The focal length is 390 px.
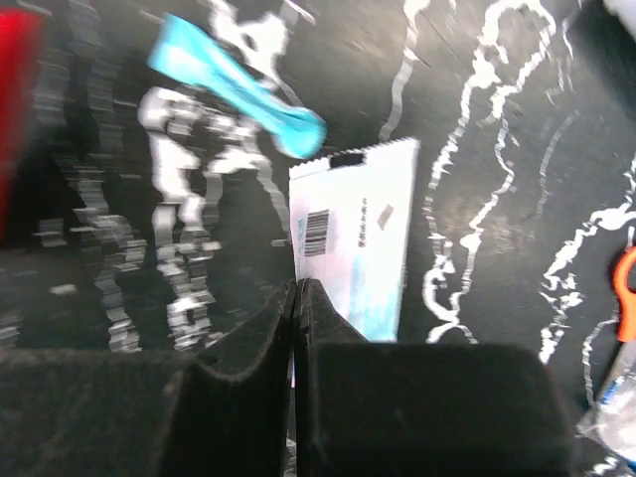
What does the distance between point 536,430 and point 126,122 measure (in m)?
0.197

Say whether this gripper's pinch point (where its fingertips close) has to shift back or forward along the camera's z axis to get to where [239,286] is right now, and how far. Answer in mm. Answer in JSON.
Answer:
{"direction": "forward", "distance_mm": 52}

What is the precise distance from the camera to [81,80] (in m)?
0.177

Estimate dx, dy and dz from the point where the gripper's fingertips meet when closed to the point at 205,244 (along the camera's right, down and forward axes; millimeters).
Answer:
(-49, -15, 47)

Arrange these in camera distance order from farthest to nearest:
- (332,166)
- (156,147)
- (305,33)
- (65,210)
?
(65,210), (156,147), (305,33), (332,166)

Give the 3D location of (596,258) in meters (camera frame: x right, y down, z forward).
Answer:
(0.120, 0.007, 0.167)

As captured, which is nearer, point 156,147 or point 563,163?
point 563,163

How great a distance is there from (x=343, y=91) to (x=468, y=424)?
15.1 centimetres

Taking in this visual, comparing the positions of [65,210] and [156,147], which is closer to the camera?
[156,147]

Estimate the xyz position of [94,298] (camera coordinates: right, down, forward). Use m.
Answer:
(-0.127, 0.032, 0.220)

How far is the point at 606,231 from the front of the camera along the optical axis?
0.162 meters

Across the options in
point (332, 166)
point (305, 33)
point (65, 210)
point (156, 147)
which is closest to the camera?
point (332, 166)

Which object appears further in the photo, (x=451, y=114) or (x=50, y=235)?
(x=50, y=235)

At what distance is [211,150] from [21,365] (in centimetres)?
15.7

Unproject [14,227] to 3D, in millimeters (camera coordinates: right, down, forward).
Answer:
(-167, -8, 211)

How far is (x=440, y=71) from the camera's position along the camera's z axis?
152 mm

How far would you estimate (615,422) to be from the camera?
0.177 meters

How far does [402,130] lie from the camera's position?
16.2 cm

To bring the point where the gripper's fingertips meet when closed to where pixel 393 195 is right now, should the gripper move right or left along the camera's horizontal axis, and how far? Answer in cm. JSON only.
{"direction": "right", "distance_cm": 3.4}

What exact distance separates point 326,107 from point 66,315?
0.193m

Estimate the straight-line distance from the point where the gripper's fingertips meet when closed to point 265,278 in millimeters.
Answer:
51

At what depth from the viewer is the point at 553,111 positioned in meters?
0.150

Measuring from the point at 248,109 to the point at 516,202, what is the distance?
0.119 metres

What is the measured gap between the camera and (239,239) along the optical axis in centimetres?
19.2

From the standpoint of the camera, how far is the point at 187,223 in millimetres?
193

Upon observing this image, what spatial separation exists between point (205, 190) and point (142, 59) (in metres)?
0.062

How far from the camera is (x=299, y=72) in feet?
0.525
